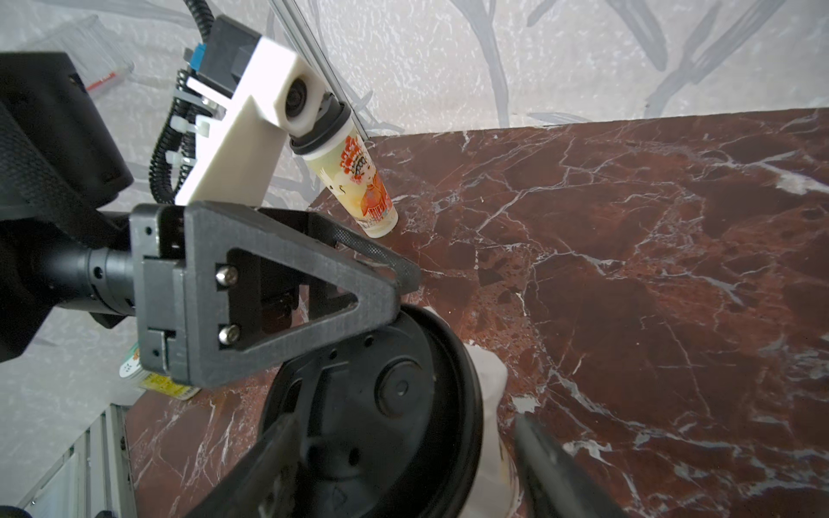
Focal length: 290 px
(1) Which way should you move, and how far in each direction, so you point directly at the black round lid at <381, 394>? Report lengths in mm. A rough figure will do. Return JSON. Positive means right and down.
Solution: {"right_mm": -9, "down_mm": -3}
